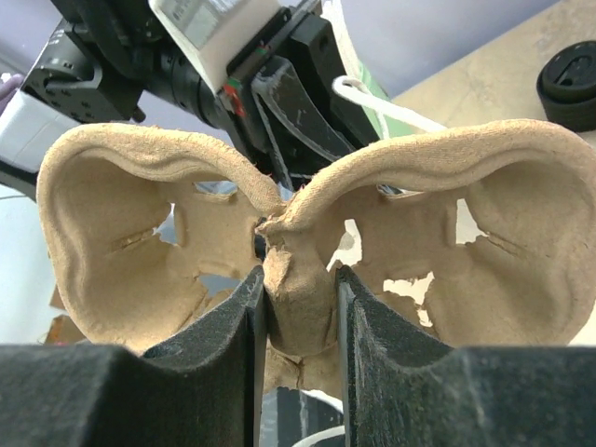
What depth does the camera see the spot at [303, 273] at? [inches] approximately 5.0 in
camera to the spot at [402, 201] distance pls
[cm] approximately 15.9 cm
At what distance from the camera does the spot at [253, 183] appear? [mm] approximately 122 mm
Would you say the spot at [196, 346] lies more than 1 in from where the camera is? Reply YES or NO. YES
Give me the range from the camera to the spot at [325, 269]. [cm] approximately 13.2 cm
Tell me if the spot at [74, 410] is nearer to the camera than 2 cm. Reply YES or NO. NO
